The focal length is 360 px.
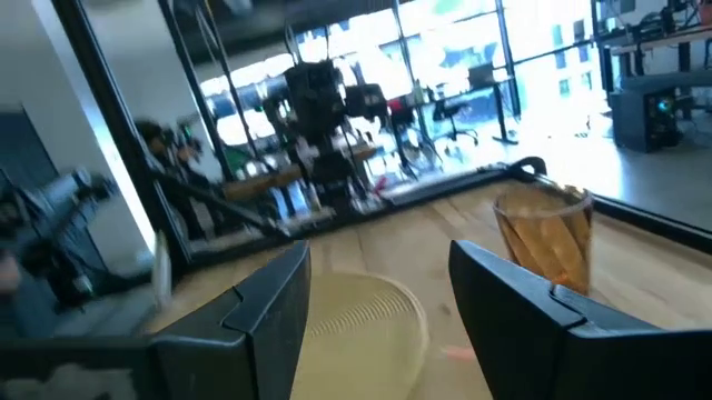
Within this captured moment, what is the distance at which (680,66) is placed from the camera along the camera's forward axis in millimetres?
3120

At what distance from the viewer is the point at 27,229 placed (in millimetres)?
702

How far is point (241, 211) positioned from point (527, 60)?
4419 mm

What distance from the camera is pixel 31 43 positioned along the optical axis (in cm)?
228.3

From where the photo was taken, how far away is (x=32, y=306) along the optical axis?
71.1 cm

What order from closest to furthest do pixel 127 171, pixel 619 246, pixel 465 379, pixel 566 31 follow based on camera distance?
pixel 465 379
pixel 619 246
pixel 127 171
pixel 566 31

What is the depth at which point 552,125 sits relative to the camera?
4258 mm

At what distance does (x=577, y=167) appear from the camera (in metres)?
3.045

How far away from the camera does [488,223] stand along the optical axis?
591 mm

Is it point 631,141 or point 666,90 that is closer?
point 666,90

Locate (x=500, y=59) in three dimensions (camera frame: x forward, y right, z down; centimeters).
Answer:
(423.8, 171.3, -162.9)

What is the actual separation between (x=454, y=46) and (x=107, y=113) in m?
4.207

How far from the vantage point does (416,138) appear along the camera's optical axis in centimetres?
435.3

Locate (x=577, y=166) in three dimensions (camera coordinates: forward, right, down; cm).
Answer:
(307.2, 190.9, -27.1)

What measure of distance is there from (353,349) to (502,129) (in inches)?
178.43

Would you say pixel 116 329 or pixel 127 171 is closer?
pixel 116 329

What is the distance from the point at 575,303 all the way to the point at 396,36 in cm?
454.0

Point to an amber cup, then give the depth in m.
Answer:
[545,238], 0.328 m
